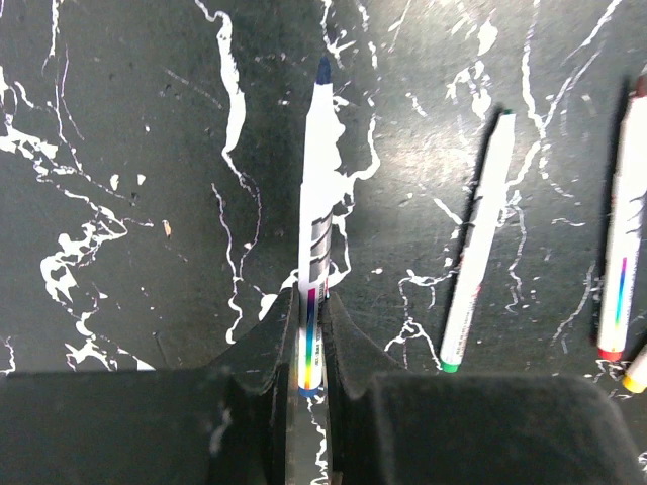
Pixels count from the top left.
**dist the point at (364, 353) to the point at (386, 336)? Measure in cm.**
13 centimetres

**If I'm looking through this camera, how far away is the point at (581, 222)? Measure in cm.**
17 centimetres

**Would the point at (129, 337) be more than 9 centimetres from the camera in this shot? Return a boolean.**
true

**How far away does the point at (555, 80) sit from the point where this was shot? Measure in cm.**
14 centimetres

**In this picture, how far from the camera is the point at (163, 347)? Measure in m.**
0.22 metres

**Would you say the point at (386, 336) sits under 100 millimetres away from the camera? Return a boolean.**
false

